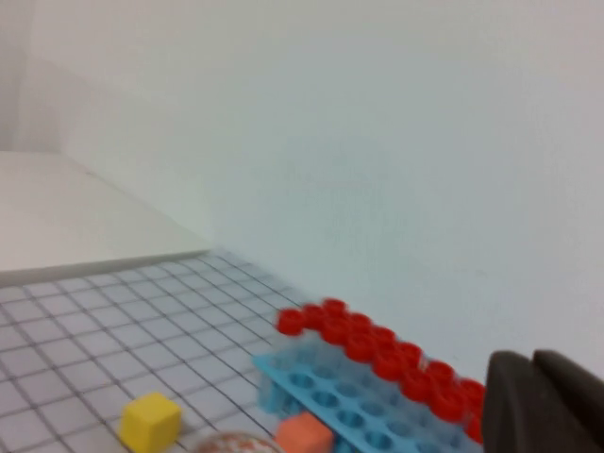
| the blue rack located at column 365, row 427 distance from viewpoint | 42.9 centimetres. |
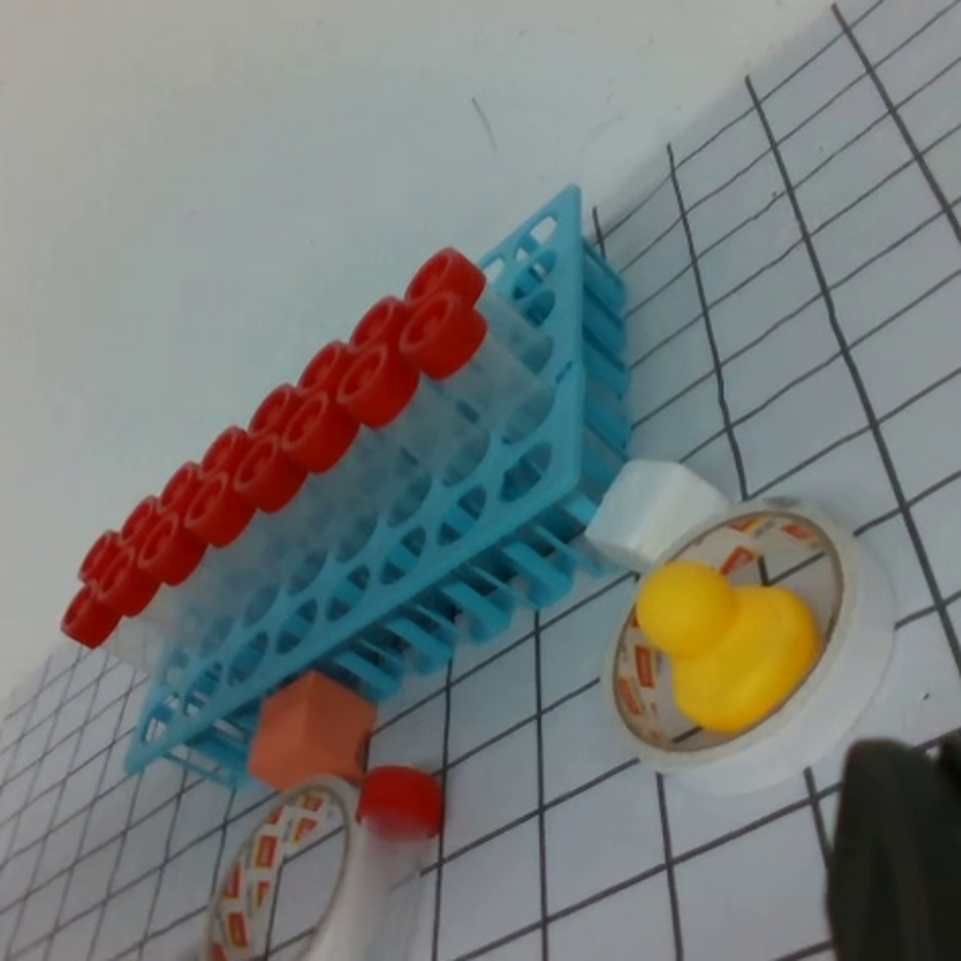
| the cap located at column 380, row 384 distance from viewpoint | 38.6 centimetres. |
